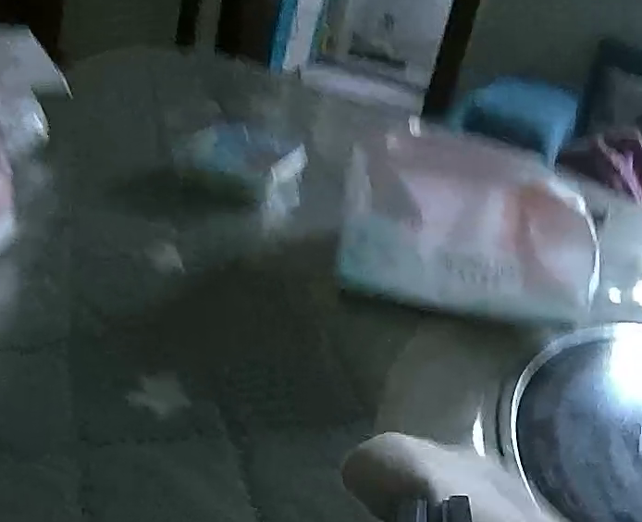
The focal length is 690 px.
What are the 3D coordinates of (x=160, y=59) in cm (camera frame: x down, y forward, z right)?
(-20.2, 65.6, -16.4)

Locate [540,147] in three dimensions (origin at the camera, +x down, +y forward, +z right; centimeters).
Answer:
(-22.0, 123.7, 40.6)

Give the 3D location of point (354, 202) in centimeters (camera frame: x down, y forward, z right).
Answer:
(-2.7, 31.8, 1.5)

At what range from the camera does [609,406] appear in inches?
11.47

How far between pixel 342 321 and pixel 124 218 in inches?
5.37

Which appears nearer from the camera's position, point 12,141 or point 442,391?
point 442,391

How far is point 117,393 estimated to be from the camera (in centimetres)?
24.4

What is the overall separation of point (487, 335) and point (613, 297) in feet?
0.382

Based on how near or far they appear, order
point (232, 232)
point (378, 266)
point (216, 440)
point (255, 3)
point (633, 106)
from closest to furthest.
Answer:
point (216, 440), point (378, 266), point (232, 232), point (633, 106), point (255, 3)

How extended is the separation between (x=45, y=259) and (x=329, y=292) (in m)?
0.140

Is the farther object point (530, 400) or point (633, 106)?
point (633, 106)

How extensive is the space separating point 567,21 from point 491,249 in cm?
181.6

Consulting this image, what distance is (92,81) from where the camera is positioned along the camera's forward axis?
561 mm

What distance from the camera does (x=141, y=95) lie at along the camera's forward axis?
0.547 m

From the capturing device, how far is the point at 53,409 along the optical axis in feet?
0.754

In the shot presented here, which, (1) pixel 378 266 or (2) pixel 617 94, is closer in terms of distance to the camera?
(1) pixel 378 266

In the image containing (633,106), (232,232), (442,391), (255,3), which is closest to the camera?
(442,391)

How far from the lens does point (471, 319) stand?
1.098 feet

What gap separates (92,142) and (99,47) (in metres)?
2.283

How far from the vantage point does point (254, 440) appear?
236mm

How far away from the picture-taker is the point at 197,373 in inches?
10.34

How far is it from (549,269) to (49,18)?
2658 mm

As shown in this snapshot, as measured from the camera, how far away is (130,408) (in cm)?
23.9
